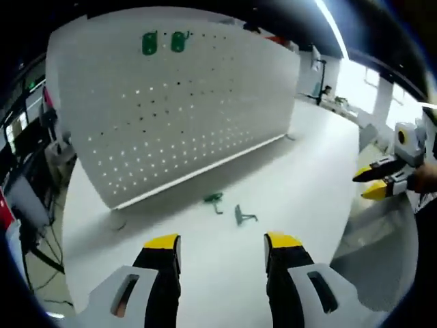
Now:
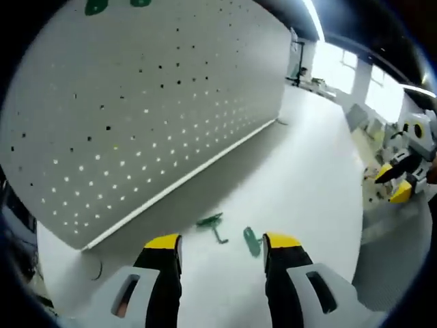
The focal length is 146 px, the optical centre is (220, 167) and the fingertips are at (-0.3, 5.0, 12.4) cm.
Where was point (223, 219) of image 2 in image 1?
[222, 199]
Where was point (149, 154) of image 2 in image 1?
[168, 152]
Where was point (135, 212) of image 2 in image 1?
[154, 191]
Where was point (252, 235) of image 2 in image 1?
[239, 210]
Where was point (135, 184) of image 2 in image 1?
[156, 171]
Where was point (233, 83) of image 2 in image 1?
[247, 99]
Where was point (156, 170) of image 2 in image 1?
[172, 164]
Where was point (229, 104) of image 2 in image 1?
[241, 118]
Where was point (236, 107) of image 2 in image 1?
[247, 121]
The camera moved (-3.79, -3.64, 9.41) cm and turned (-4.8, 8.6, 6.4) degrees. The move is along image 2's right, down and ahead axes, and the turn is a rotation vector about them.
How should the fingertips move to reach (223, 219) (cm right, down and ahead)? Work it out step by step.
In image 1: (222, 199)
Lens distortion: small
Without the rotation = (222, 199) rotated by (4.8, -8.6, -6.4) degrees = (203, 187)
Disparity in y = 187 - 219 = -32 px
Pixels from centre = 187 - 167 = 20 px
Depth = (focal length * move down - pixels from centre * move ahead) / disparity = (146 * (-3.64) - 20 * 9.41) / (-32) = (-531.44 - 188.2) / (-32) = -719.64 / (-32) = 22.5 cm
Right of the camera ~ 0.4 cm
Down from the camera ~ 8.4 cm
From the fingertips = (right, down, depth) - fingertips = (0.4, 8.4, 22.5) - (-0.3, 5.0, 12.4) = (0.7, 3.4, 10.1) cm
Between the fingers? no
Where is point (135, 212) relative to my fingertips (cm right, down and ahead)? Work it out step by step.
In image 1: (154, 191)
Lens distortion: too large to triangulate
Depth ~ 20.6 cm
Right of the camera ~ -14.3 cm
Down from the camera ~ 7.6 cm
From the fingertips = (right, down, depth) - fingertips = (-14.3, 7.6, 20.6) - (-0.3, 5.0, 12.4) = (-14.0, 2.6, 8.2) cm
Between the fingers? no
